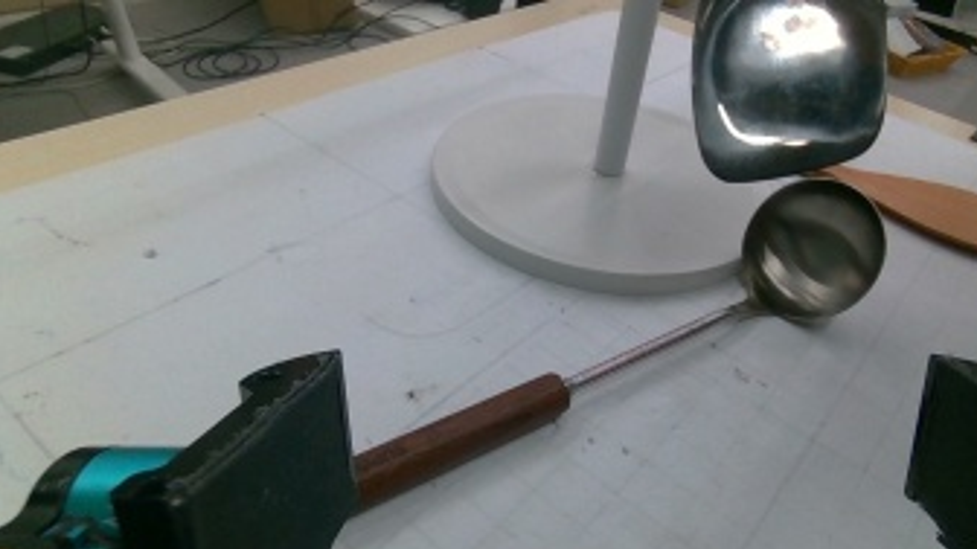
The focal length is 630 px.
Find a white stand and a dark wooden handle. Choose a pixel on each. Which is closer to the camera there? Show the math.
White stand: pixel (620, 225), depth ≈ 34.4 cm
Dark wooden handle: pixel (420, 457), depth ≈ 22.1 cm
Comparison: 22.1 < 34.4
Closer to the camera: dark wooden handle
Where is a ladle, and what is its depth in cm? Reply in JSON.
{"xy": [812, 239], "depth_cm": 30.8}
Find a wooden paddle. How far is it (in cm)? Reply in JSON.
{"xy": [946, 210], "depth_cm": 40.7}
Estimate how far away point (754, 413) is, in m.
0.27
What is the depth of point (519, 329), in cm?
29.2
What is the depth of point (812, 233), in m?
0.31
